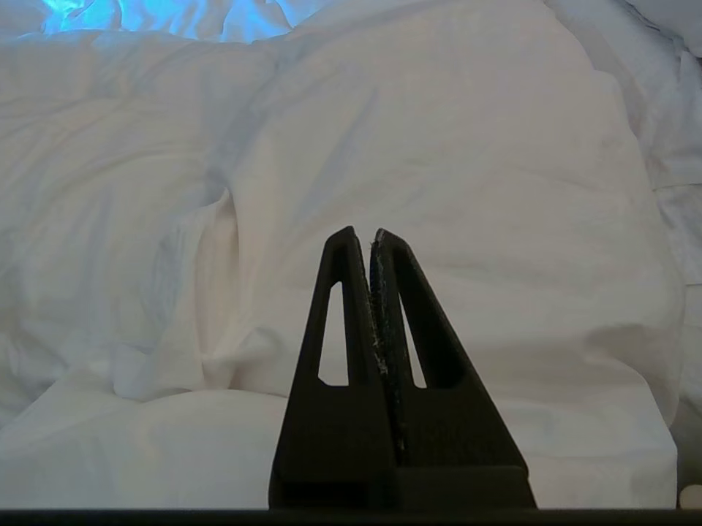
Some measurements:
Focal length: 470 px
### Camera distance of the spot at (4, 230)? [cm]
38.2

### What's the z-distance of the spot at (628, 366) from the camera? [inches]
11.7

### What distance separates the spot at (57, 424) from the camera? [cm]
23.4

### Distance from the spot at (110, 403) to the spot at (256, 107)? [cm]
27.5

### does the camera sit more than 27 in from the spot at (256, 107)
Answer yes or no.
No.

